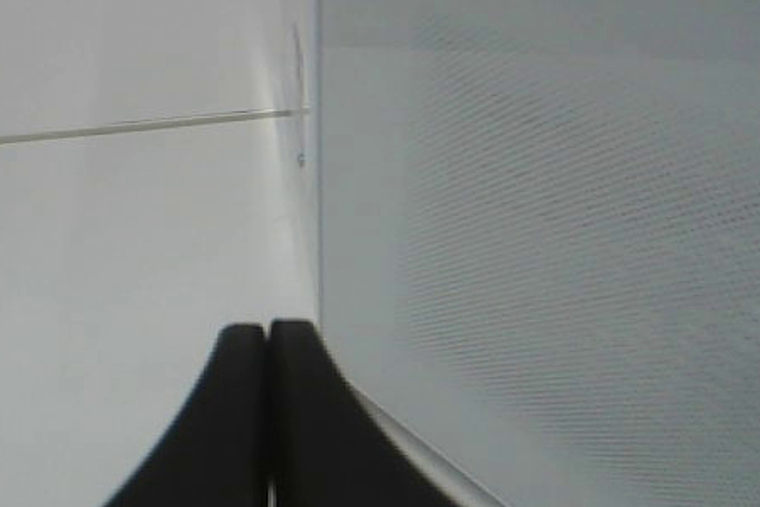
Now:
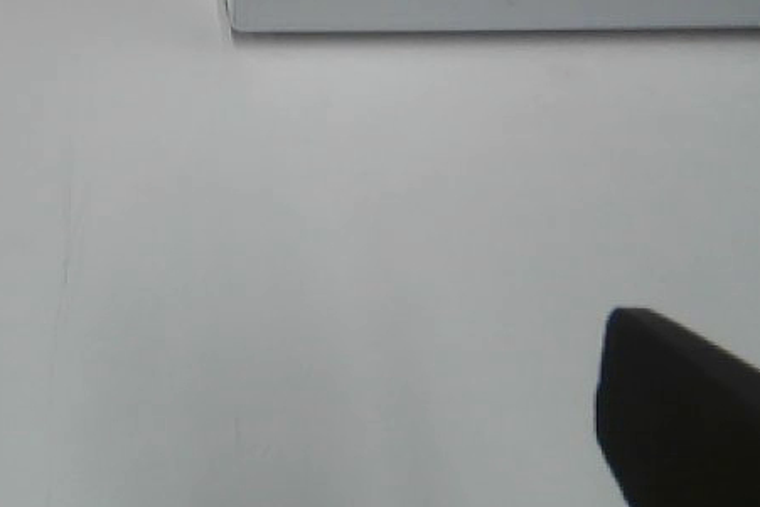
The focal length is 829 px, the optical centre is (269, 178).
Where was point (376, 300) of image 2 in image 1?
out of view
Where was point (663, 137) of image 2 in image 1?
out of view
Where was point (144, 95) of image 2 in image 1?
hidden
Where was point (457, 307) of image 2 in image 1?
out of view
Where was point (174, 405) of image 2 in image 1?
out of view
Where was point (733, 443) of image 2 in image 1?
on the gripper
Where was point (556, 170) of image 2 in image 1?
out of view
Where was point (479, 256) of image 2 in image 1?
out of view
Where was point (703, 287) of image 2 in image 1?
out of view
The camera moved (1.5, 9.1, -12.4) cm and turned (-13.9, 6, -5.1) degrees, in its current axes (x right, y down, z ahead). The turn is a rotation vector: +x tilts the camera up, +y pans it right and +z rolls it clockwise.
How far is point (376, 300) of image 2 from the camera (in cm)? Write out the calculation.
In image 1: out of view, so can't triangulate
Depth ≈ 41.0 cm
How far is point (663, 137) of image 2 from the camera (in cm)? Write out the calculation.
In image 1: out of view, so can't triangulate
Depth ≈ 48.7 cm
